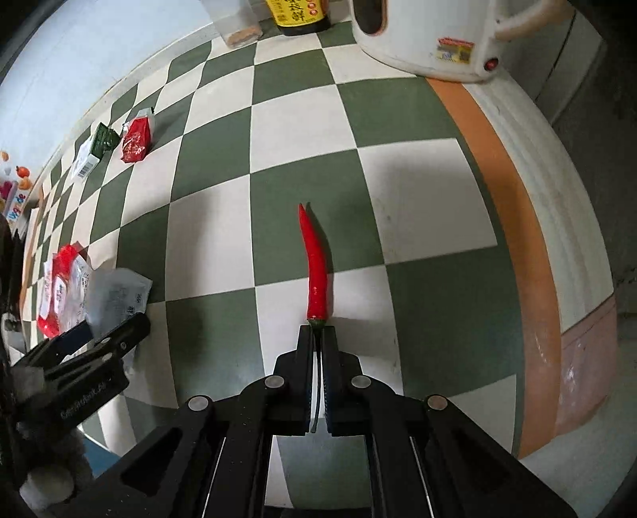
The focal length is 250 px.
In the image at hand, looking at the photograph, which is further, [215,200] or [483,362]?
[215,200]

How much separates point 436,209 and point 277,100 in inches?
6.19

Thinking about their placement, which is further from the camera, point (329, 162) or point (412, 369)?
point (329, 162)

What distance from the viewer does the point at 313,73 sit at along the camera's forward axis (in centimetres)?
17.5

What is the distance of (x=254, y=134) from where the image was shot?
6.65 inches

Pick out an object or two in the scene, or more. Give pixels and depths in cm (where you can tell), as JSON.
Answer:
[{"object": "green-and-white checkered table", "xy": [430, 191], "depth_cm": 13.4}, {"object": "white kettle", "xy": [430, 35]}, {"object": "jar", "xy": [236, 21]}, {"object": "red chili pepper", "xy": [314, 265], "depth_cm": 13.5}]

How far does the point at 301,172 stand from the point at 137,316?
0.155 m

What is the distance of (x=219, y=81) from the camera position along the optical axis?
202 millimetres

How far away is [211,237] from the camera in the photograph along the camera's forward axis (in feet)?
0.511

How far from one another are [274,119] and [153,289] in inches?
6.37

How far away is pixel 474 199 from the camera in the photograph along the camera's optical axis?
12.7 cm

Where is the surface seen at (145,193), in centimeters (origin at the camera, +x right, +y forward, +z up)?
(-15.9, 18.4, 7.3)

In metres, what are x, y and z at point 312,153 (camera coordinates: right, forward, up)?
(-0.002, 0.154, 0.080)

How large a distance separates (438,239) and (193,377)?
6.86 inches

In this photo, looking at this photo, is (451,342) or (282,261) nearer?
(451,342)

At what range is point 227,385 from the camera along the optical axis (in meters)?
0.135

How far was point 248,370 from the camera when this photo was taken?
13.4 centimetres

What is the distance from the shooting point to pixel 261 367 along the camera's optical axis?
133mm
